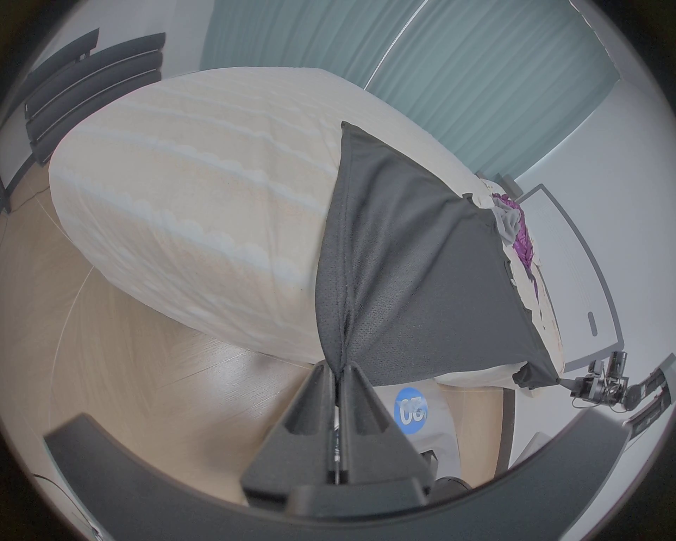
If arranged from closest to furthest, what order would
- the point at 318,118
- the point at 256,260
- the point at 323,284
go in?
1. the point at 323,284
2. the point at 256,260
3. the point at 318,118

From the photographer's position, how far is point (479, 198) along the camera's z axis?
62.6cm

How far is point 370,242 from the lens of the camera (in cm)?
17.6

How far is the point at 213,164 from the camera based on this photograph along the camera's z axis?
0.142m

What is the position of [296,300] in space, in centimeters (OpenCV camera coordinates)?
(-3.6, 2.6, 16.0)

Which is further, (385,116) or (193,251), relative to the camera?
(385,116)

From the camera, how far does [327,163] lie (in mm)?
224

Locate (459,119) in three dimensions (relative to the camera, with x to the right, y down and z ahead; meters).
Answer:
(1.040, -1.286, 1.084)

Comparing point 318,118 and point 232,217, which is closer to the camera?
point 232,217

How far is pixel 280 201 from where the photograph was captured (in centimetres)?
16.2

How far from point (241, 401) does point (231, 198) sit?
1.644 ft

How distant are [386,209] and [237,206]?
159 millimetres

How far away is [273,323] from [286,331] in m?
0.022

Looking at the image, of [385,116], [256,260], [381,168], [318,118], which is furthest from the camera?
[385,116]

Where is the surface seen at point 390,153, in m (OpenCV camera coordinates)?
(0.097, -0.214, 0.291)

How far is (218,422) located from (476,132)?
92.75 inches

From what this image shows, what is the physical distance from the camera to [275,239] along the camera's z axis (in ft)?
0.482

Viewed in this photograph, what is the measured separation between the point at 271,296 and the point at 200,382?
0.440 m

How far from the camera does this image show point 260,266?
0.461 ft

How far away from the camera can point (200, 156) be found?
0.454 feet

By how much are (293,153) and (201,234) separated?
150mm

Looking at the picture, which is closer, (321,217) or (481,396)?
(321,217)

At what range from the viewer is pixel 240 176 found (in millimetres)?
150
